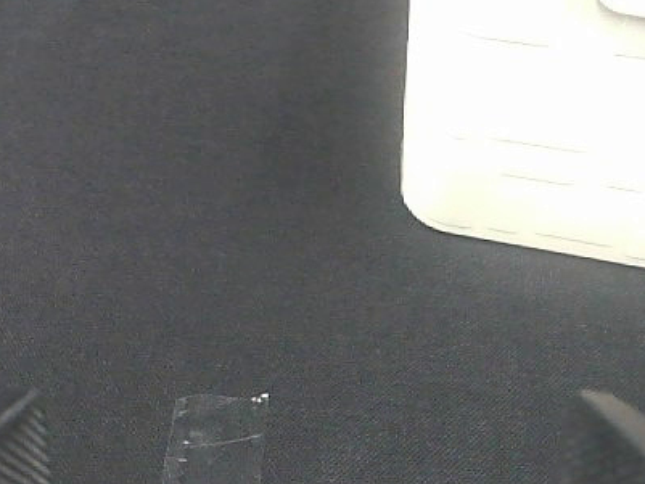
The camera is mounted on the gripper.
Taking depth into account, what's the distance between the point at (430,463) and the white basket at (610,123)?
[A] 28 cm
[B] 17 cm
B

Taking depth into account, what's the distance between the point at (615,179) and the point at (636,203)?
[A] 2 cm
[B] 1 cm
A

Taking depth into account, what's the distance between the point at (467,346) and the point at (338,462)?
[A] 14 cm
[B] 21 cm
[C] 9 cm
C

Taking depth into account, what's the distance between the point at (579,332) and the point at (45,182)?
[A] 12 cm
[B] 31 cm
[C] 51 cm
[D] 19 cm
B

